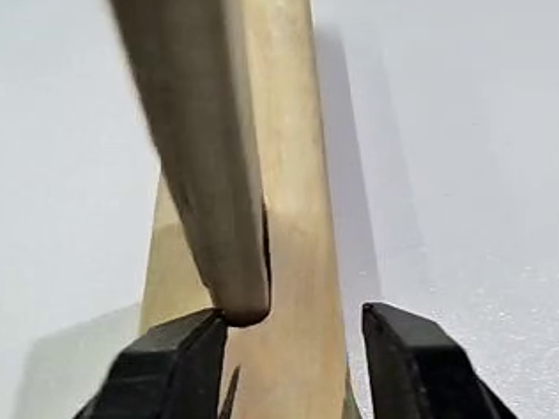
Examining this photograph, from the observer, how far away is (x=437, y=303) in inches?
4.89

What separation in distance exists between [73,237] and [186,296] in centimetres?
5.0

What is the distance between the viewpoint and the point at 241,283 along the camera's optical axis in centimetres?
9.4

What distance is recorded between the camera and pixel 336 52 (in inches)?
7.26

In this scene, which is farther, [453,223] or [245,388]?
[453,223]

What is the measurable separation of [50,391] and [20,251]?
0.043 metres

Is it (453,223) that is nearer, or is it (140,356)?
(140,356)

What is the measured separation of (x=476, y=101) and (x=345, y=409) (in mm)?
109

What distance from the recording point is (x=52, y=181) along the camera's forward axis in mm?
157

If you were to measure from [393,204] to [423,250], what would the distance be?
1.6cm

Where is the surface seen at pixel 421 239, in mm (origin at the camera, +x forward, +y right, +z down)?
(136, 36, 8)

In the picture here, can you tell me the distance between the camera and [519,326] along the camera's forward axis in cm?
11.9

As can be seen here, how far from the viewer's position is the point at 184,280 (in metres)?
0.111

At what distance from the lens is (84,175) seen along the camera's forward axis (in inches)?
6.16

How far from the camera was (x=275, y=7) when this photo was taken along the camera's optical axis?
0.163m

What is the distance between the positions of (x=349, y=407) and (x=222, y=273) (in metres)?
0.033

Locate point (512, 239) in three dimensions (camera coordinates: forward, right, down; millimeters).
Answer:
(134, 58, 8)

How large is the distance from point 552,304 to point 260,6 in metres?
0.112

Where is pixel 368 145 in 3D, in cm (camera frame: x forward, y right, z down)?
(15.7, 2.5, -1.8)

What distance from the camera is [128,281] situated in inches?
5.23
